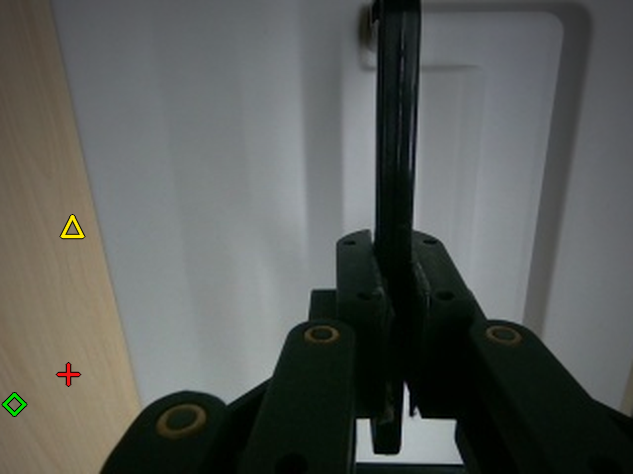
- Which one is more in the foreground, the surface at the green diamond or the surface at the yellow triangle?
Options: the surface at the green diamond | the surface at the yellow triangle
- the surface at the yellow triangle
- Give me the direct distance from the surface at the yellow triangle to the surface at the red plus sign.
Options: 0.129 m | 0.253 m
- 0.129 m
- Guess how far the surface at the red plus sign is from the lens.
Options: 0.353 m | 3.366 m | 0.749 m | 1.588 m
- 0.353 m
